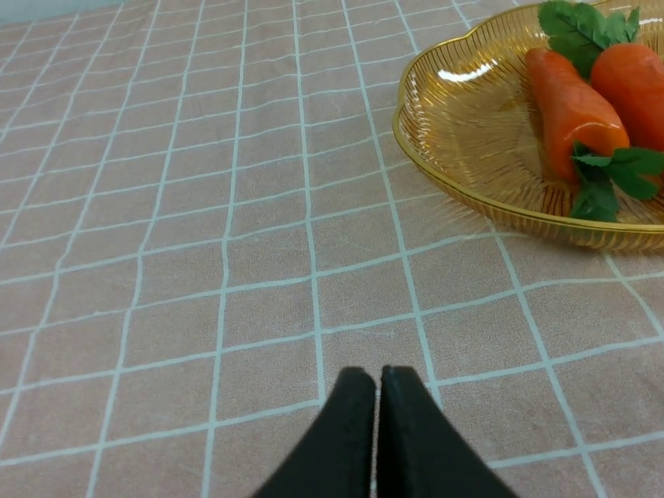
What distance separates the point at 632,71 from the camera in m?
0.334

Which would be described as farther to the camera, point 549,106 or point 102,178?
point 102,178

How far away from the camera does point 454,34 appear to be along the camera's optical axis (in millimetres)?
499

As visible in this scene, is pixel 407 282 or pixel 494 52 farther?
pixel 494 52

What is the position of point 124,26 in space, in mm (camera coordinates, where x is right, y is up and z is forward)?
(-209, 225, 648)

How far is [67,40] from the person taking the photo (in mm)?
643

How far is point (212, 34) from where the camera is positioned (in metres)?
0.591

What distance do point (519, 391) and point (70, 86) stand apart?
0.472 metres

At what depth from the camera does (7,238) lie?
0.394 meters

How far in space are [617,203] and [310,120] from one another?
0.709 ft

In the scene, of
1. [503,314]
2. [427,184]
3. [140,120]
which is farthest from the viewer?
[140,120]

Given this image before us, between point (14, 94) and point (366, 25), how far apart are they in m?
0.311

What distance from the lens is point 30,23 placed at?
0.702 meters

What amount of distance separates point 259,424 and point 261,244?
0.114 metres

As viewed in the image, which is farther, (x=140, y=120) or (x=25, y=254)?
(x=140, y=120)

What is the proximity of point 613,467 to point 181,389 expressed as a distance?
0.584ft

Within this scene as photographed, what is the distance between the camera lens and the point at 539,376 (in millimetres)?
249

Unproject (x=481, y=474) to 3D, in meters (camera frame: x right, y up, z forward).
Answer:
(0.019, -0.029, 0.078)

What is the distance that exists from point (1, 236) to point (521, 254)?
311 mm

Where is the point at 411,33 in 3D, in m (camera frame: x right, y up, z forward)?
(0.066, 0.177, 0.514)

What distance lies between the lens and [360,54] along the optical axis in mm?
502

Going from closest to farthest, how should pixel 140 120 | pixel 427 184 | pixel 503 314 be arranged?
pixel 503 314 < pixel 427 184 < pixel 140 120

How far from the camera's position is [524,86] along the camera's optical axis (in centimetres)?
40.3
